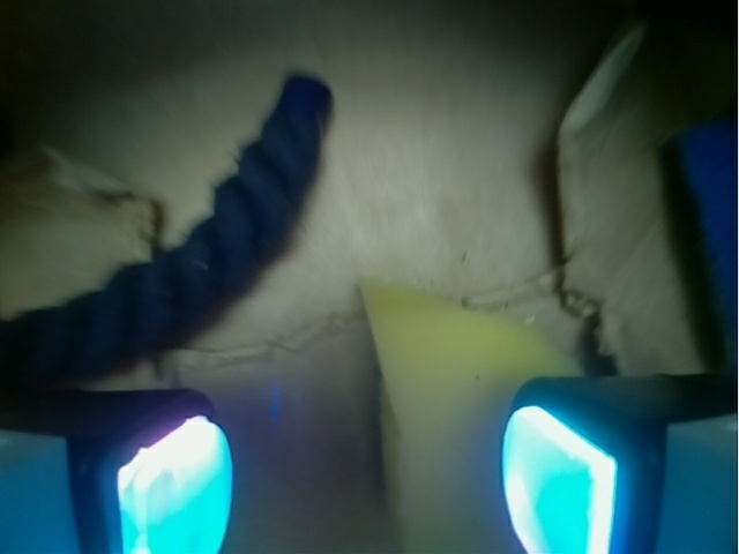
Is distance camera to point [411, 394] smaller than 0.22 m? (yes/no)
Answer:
yes
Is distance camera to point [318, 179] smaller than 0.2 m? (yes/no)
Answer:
yes
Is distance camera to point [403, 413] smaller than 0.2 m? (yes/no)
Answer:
yes
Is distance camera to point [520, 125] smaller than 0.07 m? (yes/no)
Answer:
no
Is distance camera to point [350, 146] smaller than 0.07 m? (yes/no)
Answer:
no
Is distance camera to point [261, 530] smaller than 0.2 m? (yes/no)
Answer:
yes
